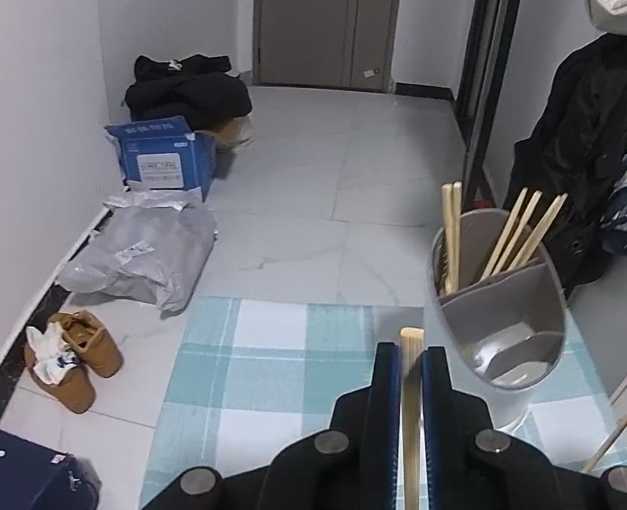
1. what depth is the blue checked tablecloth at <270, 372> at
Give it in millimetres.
404
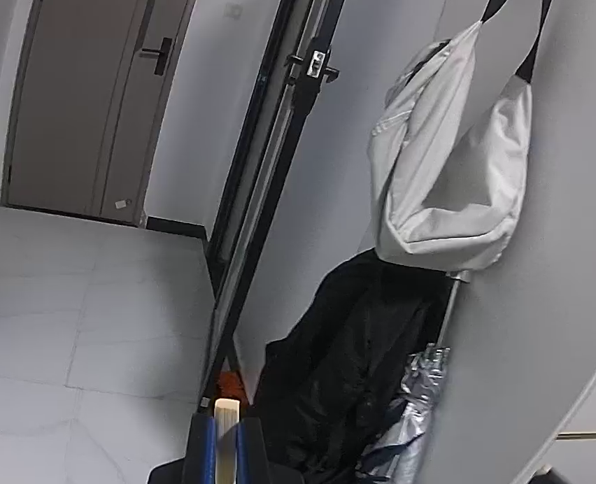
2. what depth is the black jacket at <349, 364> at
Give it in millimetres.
504
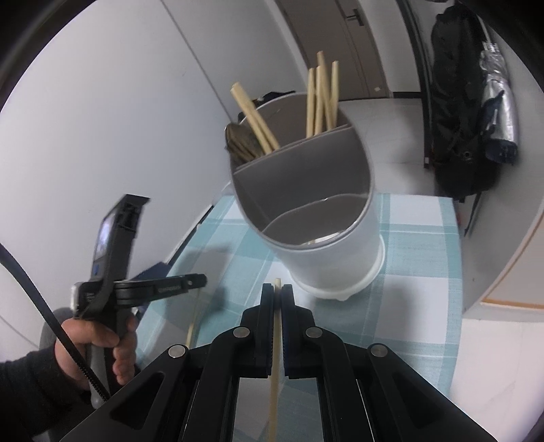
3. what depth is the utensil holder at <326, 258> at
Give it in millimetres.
153
